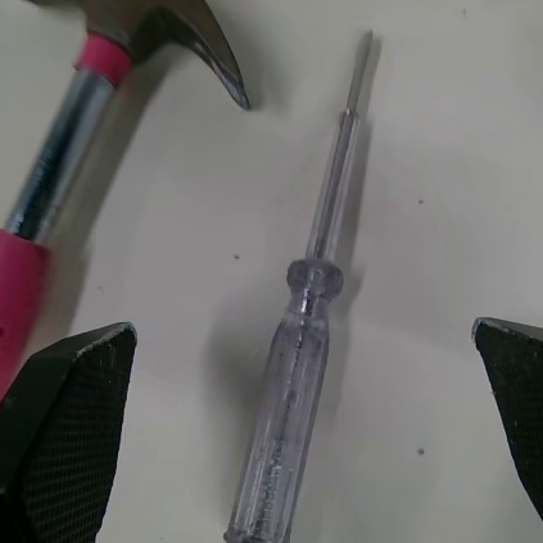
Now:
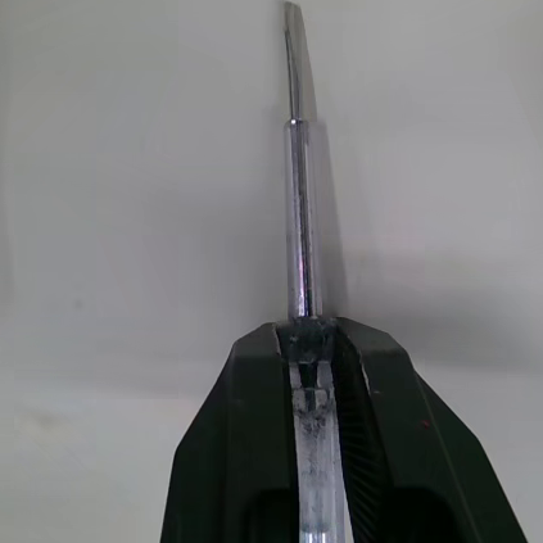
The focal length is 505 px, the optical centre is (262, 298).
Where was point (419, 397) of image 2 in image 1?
on the gripper
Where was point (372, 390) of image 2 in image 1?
on the gripper
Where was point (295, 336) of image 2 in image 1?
moved
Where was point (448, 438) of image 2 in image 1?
on the gripper
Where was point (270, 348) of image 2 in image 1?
on the gripper
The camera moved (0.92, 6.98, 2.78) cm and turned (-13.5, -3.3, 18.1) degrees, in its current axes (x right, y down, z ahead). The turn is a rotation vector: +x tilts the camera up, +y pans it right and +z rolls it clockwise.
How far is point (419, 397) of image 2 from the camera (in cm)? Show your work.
Same point in image 1: it moves with the camera, so can't triangulate
Depth by eye ≈ 6.8 cm
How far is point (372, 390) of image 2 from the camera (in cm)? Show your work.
Same point in image 1: it moves with the camera, so can't triangulate
Depth by eye ≈ 6.9 cm
